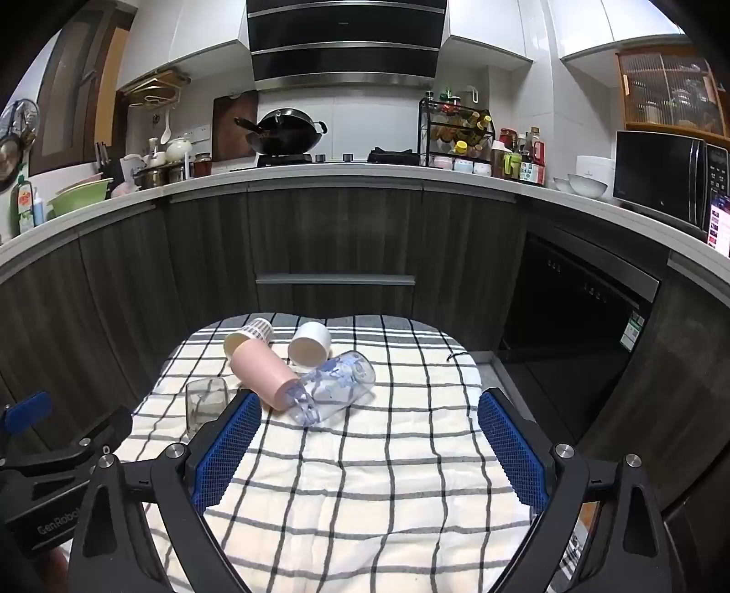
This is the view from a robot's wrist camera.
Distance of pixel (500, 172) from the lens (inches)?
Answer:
39.5
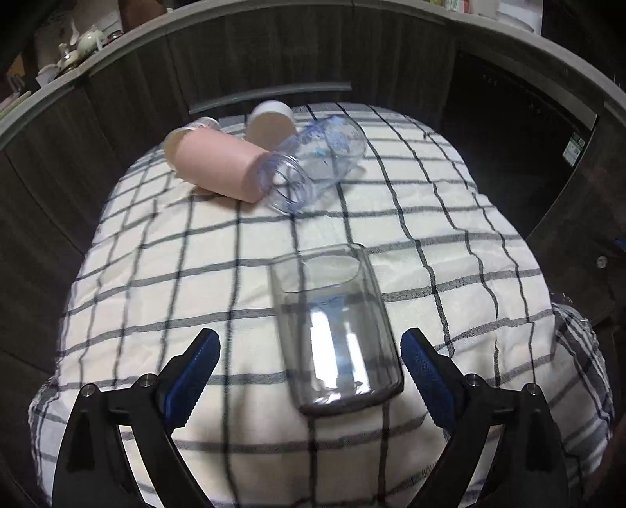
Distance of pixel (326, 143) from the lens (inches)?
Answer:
8.2
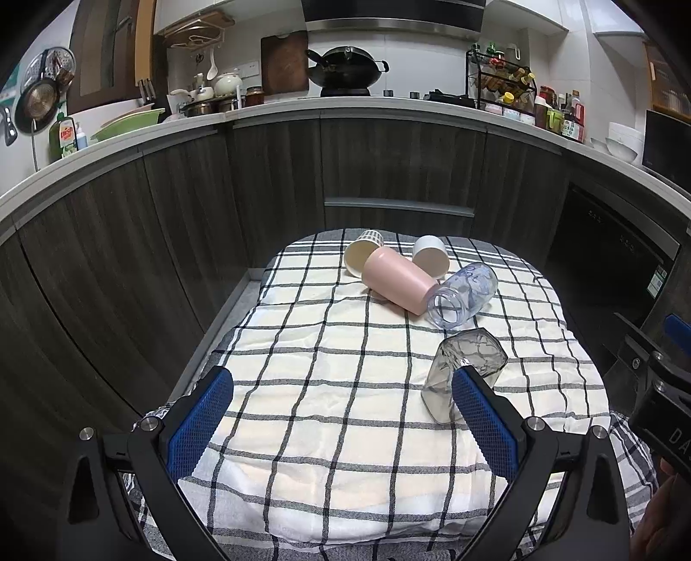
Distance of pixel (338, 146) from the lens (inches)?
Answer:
33.2
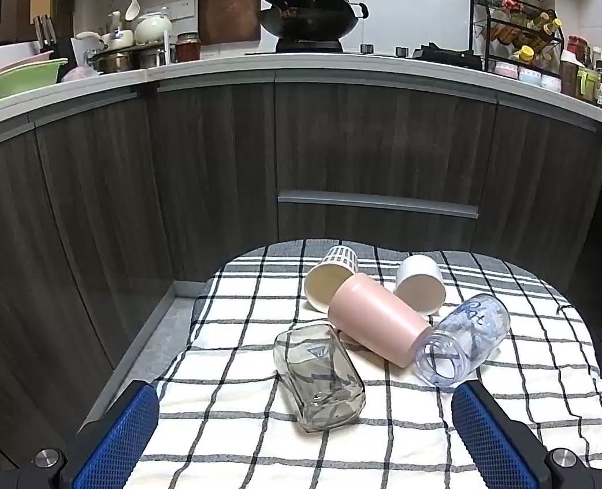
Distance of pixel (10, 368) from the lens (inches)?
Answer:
18.2
